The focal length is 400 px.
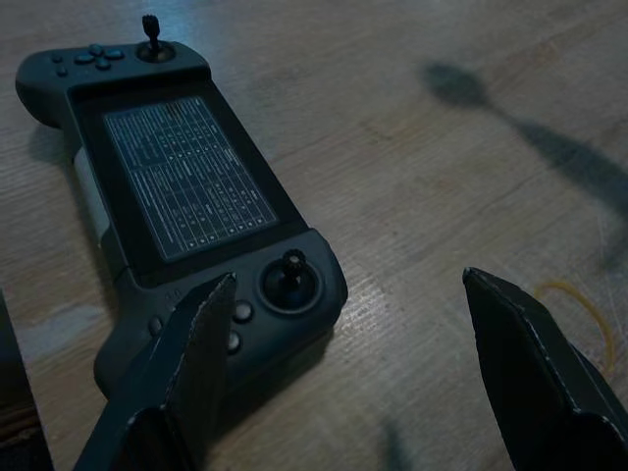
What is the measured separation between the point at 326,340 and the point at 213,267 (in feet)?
0.192

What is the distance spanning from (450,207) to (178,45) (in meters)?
0.175

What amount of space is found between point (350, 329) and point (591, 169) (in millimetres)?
184

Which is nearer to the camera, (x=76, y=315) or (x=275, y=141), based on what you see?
(x=76, y=315)

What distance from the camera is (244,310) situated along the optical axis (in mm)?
137

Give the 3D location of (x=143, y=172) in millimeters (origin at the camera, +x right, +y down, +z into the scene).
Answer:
(-75, -27, 175)

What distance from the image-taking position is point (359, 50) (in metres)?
0.283

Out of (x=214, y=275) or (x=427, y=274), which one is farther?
(x=427, y=274)

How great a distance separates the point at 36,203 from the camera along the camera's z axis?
0.194m

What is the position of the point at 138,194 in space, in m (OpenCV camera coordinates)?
(-0.074, -0.016, 0.167)

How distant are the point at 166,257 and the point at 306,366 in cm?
7.1

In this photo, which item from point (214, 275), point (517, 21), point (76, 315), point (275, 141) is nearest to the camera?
point (214, 275)

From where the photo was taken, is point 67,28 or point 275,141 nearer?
point 275,141

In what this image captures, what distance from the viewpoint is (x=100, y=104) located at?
193 millimetres

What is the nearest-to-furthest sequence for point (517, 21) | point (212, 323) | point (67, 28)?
point (212, 323)
point (67, 28)
point (517, 21)

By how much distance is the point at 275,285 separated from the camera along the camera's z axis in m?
0.145

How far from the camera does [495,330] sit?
0.089m

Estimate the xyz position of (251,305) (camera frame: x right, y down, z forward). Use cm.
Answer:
(-2.2, 2.5, 13.9)

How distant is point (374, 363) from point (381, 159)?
116mm

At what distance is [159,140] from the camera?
18.7 cm

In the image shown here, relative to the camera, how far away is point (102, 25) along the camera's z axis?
0.896ft

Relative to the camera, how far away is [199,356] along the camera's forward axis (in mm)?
79

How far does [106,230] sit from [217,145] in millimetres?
65
